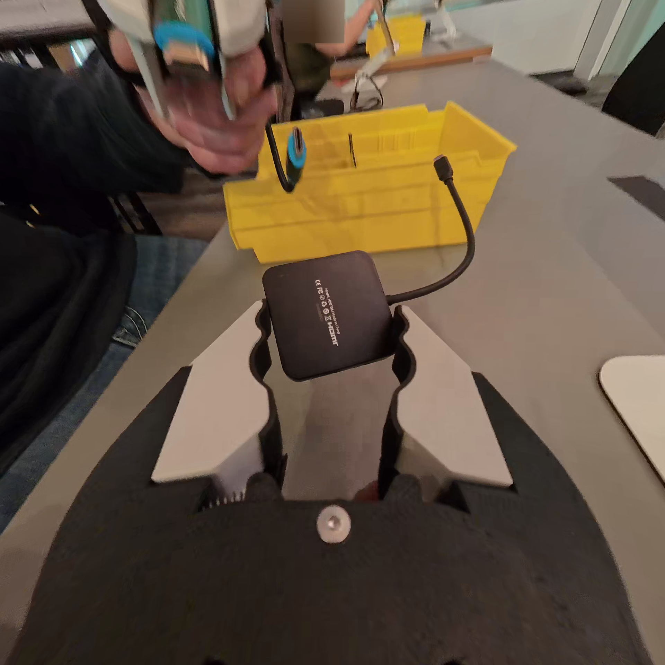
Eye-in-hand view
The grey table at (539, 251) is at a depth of 12.4 inches.
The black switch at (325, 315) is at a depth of 5.2 inches.
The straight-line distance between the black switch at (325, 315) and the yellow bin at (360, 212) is 8.4 inches.
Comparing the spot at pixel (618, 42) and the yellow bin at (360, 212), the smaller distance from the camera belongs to the yellow bin at (360, 212).
